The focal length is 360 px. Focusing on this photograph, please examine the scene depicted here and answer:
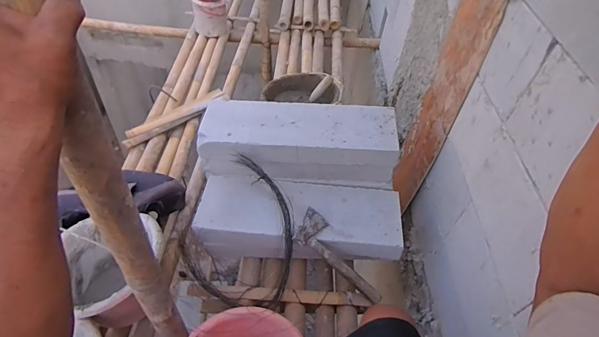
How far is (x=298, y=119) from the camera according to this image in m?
1.127

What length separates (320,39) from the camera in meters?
2.097

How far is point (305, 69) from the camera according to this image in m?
1.935

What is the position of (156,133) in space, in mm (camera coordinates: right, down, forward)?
(-594, -146, 1516)

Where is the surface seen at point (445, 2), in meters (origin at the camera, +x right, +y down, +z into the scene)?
(0.483, -0.550, 1.189)

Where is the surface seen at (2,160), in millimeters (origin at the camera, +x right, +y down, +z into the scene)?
(-235, -6, 293)

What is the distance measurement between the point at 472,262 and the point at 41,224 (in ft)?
2.959

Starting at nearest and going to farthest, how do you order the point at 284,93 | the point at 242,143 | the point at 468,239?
the point at 468,239 → the point at 242,143 → the point at 284,93

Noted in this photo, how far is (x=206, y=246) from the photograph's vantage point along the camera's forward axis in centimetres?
108.3

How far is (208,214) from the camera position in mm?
1072

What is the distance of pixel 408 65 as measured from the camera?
1.532 meters

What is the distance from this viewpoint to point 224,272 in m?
1.088

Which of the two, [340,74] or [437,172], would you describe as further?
[340,74]

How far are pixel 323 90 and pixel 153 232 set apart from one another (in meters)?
0.795

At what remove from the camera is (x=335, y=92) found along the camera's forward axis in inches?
54.80

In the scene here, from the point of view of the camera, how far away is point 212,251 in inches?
42.86

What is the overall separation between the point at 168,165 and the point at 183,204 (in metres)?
0.257

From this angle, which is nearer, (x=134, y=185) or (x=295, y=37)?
(x=134, y=185)

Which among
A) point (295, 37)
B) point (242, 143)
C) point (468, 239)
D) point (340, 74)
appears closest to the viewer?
point (468, 239)

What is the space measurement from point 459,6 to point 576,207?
3.094 ft

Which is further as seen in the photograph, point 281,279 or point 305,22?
point 305,22

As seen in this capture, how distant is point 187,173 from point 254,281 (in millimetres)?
543

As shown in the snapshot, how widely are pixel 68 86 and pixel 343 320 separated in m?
0.919
